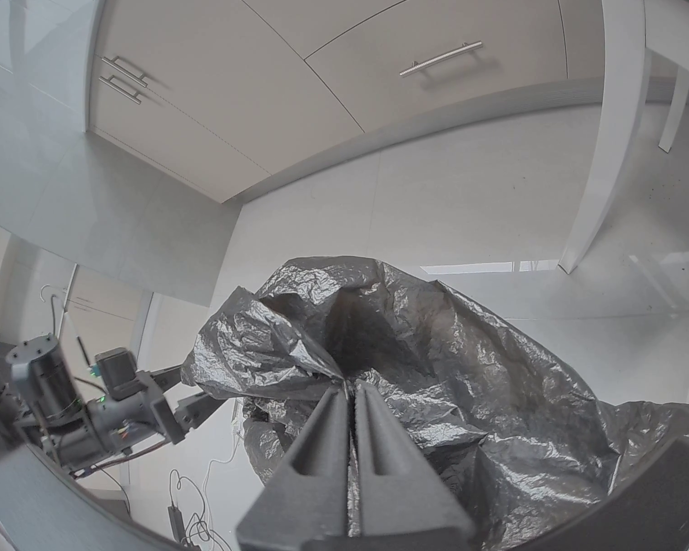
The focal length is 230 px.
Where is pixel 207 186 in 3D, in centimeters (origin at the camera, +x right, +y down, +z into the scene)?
(-57.3, -36.3, 85.7)

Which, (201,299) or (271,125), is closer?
(271,125)

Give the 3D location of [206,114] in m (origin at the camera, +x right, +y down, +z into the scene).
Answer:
(-0.368, -0.423, 0.488)

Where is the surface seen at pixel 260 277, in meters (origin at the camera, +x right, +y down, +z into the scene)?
(-0.290, 0.008, 0.789)

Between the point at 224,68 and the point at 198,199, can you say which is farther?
the point at 198,199

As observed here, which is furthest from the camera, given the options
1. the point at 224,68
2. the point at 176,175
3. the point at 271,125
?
the point at 176,175

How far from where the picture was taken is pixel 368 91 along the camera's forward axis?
0.397 m

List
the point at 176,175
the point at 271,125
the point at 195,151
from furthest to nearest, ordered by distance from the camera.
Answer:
the point at 176,175
the point at 195,151
the point at 271,125

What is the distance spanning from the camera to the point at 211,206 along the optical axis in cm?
95.9

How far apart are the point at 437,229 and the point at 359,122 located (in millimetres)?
306

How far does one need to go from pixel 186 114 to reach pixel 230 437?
3.167 ft

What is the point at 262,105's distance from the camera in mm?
460

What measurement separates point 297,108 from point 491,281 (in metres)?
0.545

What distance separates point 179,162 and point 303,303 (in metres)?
0.939

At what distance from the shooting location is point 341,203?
2.125ft

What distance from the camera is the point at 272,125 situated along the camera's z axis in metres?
0.521

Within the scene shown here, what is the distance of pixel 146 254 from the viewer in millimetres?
740

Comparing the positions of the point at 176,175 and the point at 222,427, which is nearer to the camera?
the point at 222,427

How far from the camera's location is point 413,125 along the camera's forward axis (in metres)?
0.517

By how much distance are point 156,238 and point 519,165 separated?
3.831 ft

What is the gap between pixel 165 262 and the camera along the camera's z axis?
0.805m

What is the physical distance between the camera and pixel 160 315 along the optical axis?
5.005ft
